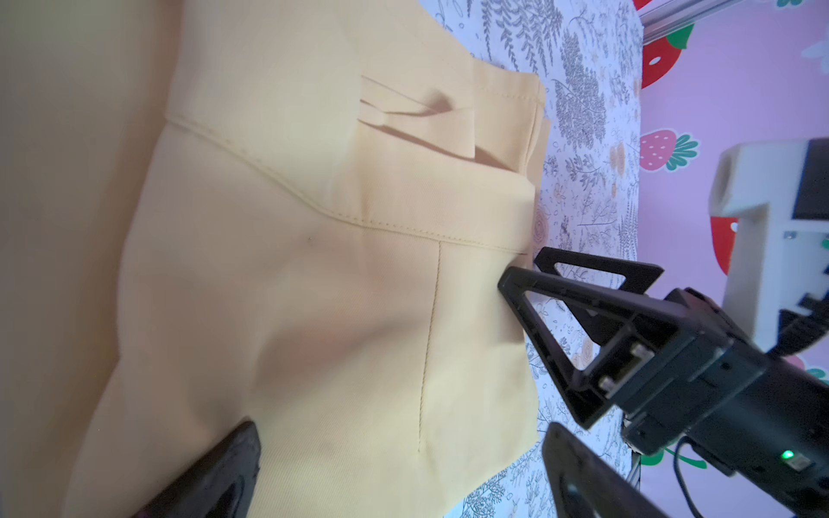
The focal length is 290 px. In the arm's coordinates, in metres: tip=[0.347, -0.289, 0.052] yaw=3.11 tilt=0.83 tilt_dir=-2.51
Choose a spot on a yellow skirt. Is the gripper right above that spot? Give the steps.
Yellow skirt: at (314, 292)
Going straight down, the gripper lands at: (353, 407)
Offset right in the image ≈ -0.015 m
Offset up in the image ≈ 0.044 m
Image right, in the arm's axes = (cos(yaw), sin(yaw)) = (cos(3.11), sin(3.11)) = (-1.000, 0.032)
Image up, in the arm's axes = (-sin(yaw), cos(yaw)) = (-0.032, -1.000)
Move = offset right × image right + offset up × image up = -0.015 × (-1.000, 0.032) + 0.044 × (-0.032, -1.000) = (0.014, -0.044) m
Goal = tip + move = (0.347, -0.289) + (0.014, -0.044) = (0.361, -0.333) m
Length of the move = √(0.014² + (-0.044)²) = 0.046 m
Lined up (within 0.02 m)? 0.046 ≥ 0.02, so no
